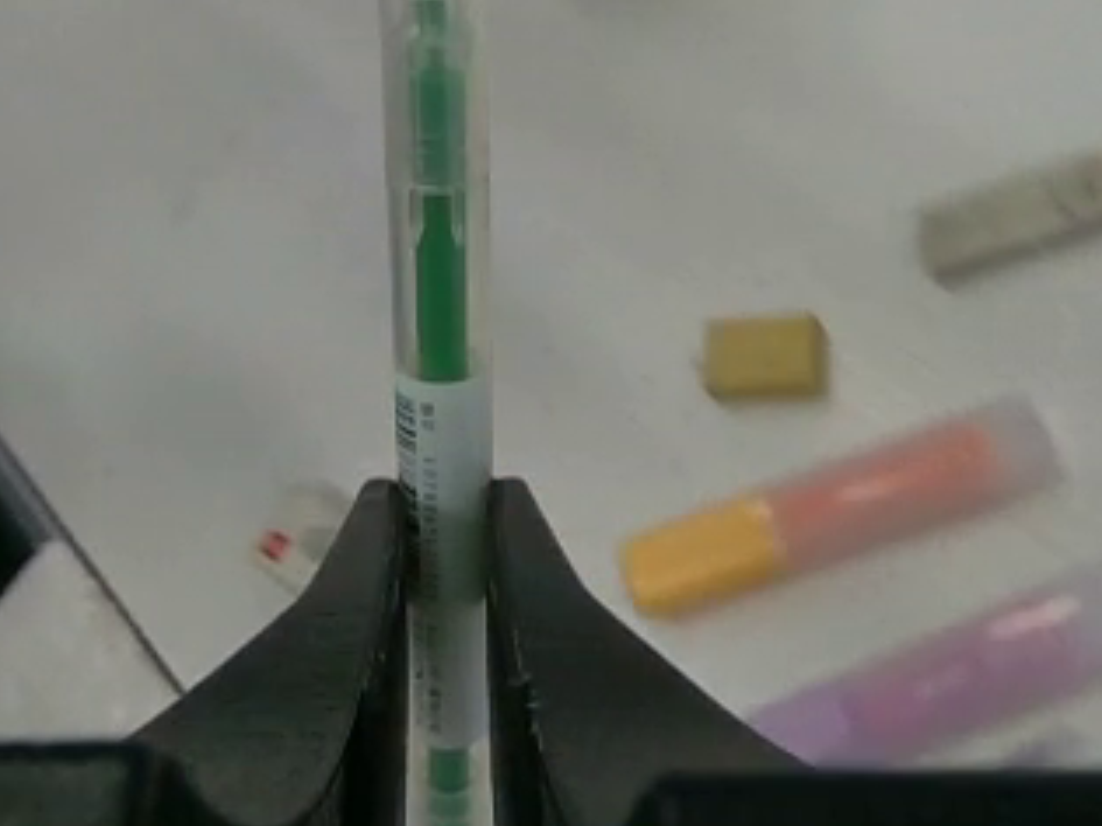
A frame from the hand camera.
Question: Tearing strips off a print of this image starting at its bottom, which of the orange highlighter at (x=953, y=467) or the purple highlighter at (x=1040, y=649) is torn away first?
Answer: the purple highlighter

Question: So that the arms' paths don't cross, which object should the right-hand arm in the image handle, the orange highlighter at (x=953, y=467) or the beige eraser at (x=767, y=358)?
Answer: the orange highlighter

Question: In photo terms, if a rope tied to the purple highlighter at (x=1040, y=649) is pulled leftwards, does the purple highlighter at (x=1040, y=649) move toward the centre or away from the centre?
Answer: toward the centre

Question: In a mirrored copy of this image, which would be further right, the beige eraser or the orange highlighter at (x=953, y=467)?
Answer: the beige eraser

Question: Ranking the objects by how close they appear to the image's bottom edge, closest first, does the purple highlighter at (x=1040, y=649) rank above the orange highlighter at (x=953, y=467)?
Answer: yes

